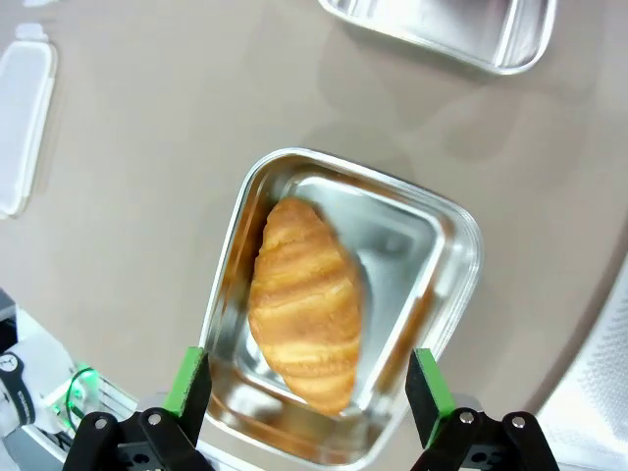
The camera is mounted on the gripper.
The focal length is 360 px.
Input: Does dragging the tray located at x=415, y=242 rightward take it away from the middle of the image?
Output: yes
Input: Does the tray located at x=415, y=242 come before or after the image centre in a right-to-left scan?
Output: before
